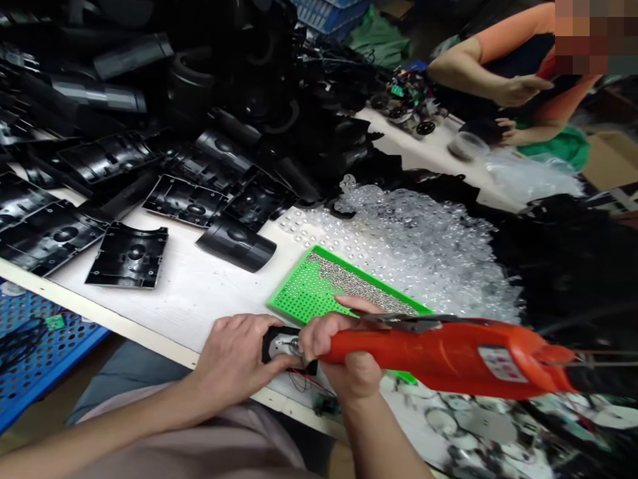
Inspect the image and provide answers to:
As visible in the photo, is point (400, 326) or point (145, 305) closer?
point (400, 326)

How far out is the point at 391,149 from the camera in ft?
2.638

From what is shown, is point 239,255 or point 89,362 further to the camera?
point 89,362

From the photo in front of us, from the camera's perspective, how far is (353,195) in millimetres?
495

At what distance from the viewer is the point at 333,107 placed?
1.732 feet

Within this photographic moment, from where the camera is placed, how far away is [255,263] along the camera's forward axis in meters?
0.353

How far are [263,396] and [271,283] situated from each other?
7.27 inches

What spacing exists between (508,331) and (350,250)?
0.351 metres

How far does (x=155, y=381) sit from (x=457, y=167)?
1031 millimetres

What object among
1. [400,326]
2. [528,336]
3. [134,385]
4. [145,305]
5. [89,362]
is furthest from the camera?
[89,362]

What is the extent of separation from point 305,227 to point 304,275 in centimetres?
12.3

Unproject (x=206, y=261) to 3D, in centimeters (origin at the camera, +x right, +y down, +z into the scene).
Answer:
(-16.7, 4.4, 33.7)

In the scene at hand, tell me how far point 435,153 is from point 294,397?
35.11 inches

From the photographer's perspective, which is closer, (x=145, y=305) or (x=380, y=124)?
(x=145, y=305)

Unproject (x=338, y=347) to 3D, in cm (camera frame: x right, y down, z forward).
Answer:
(1.4, 12.1, 21.7)

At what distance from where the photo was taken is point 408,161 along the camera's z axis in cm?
80.7

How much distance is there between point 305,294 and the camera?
1.266 feet

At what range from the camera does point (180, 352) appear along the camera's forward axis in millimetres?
263

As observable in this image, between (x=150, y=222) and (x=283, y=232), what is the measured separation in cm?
21.8

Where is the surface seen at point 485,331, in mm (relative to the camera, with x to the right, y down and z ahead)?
(79, 60, 147)

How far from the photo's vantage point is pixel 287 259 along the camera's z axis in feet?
1.353

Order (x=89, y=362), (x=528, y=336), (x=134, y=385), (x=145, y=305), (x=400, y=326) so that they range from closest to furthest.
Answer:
(x=528, y=336)
(x=400, y=326)
(x=145, y=305)
(x=134, y=385)
(x=89, y=362)

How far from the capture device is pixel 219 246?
329mm
